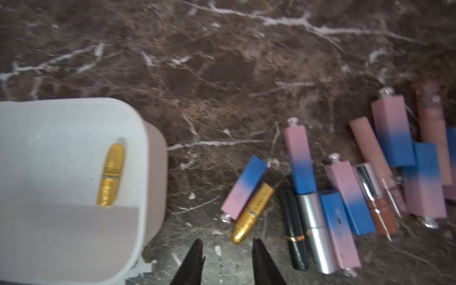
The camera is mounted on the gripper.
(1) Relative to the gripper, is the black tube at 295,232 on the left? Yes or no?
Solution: No.
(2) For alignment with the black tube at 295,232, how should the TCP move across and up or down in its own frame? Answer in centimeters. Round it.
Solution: Right: 7 centimeters / down: 7 centimeters.
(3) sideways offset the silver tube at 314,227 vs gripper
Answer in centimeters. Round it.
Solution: Right: 9 centimeters.
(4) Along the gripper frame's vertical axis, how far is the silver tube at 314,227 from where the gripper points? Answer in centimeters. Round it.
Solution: Down: 6 centimeters.
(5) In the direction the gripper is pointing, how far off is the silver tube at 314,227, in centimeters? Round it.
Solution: 5 centimeters.
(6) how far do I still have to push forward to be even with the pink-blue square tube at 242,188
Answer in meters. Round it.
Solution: 0.08 meters.
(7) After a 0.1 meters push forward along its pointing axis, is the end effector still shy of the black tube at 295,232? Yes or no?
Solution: No.
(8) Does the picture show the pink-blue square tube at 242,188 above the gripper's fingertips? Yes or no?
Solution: Yes.
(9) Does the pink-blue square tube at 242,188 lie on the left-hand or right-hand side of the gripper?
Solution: Right.
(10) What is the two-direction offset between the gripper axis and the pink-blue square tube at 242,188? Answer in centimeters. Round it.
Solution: Right: 2 centimeters / down: 4 centimeters.
